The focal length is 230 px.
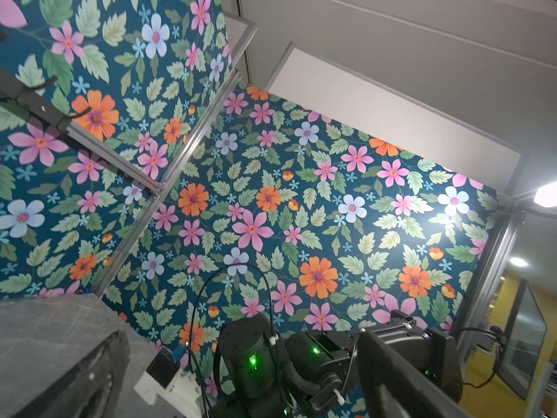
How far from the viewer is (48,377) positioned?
1.209 ft

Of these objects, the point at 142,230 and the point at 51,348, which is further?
the point at 142,230

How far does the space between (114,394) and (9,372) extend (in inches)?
21.31

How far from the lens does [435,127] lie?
1.007 m

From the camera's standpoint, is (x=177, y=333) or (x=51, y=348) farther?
(x=177, y=333)

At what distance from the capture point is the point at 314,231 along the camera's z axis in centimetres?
81.0

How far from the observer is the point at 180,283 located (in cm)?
76.4

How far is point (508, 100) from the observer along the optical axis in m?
1.689

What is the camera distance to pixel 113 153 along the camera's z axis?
1.808 ft

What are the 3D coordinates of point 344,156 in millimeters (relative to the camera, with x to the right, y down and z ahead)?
(222, -171, 872)

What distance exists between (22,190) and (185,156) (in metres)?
0.499

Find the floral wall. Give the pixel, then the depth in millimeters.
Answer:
(284, 217), 821 millimeters

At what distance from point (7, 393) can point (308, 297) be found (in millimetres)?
691

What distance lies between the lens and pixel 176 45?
62.1 centimetres

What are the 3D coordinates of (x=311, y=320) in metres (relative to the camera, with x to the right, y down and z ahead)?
(0.097, 0.325, 0.746)

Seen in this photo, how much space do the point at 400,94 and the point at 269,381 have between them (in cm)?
109.7

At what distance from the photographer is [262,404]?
0.878 feet

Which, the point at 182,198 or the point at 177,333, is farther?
the point at 182,198
